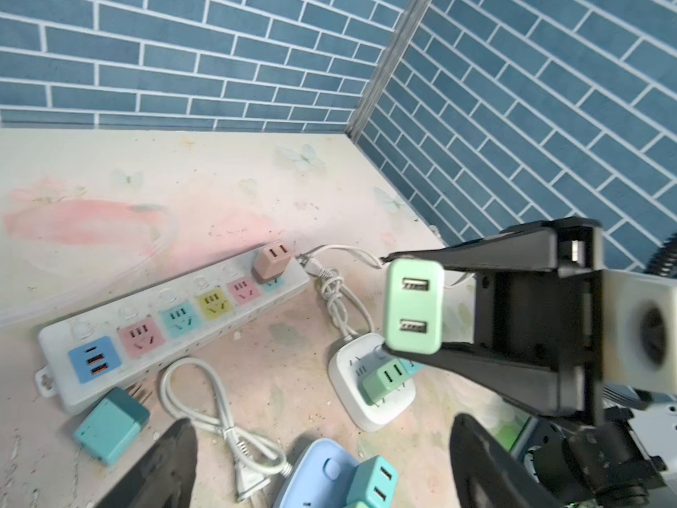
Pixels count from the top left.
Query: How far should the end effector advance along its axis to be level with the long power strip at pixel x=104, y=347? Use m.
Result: Approximately 0.178 m.
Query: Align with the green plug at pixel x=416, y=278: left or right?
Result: Right, as far as I can tell.
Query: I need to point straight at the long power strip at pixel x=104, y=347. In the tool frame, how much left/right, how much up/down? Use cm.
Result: Move 20.8 cm to the left and 15.3 cm down.
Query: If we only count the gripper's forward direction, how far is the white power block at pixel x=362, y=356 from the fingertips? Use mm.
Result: I'd say 260 mm.
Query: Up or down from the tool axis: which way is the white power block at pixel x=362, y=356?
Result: Go down.
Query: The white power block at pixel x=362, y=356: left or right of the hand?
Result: Looks like right.
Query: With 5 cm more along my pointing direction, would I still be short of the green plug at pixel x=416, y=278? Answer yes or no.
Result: yes
